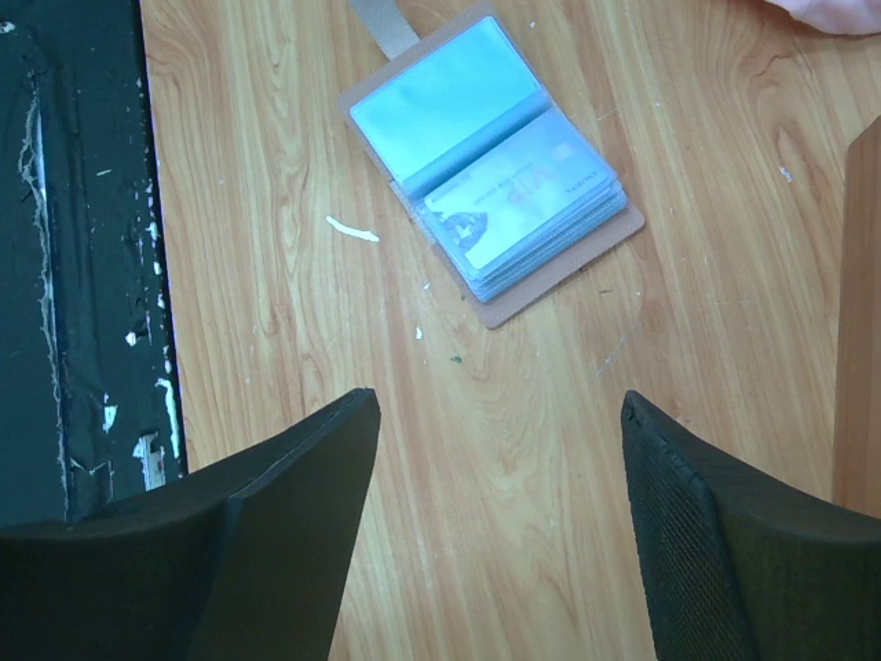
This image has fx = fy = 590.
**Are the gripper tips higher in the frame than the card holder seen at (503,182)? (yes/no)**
No.

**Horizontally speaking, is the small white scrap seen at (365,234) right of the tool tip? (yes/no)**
no

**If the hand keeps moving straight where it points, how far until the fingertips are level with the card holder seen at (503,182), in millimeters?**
The gripper's remaining advance to be level with the card holder seen at (503,182) is 181 mm.

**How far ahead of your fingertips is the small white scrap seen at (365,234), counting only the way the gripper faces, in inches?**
The small white scrap seen at (365,234) lies ahead of the gripper tips, along the gripper axis, by 6.8 in.

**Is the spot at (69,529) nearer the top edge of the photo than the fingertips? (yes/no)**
No.

